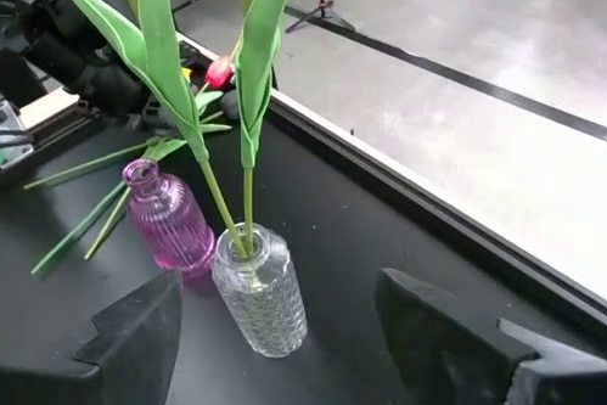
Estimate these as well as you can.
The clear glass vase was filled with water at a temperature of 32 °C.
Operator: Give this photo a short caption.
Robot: Robot gripper facing stems in glass vases
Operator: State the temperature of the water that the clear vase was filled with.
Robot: The water was at a temperature of 32 °C.
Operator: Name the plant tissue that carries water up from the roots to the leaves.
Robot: Xylem carries water up from the roots to the leaves.
Operator: Guess how far the pink vase at [164, 218] is from the lens.
Robot: 13.4 in
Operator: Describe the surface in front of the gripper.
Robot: It is a dark, smooth tabletop with a raised edge, and a pale floor lies beyond it.
Operator: Before the grasp: does the pink vase at [164, 218] fit within a 4 in grip aperture?
Robot: Yes
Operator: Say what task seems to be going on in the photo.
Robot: A gripper seems to be arranging artificial flowers in small glass vases.
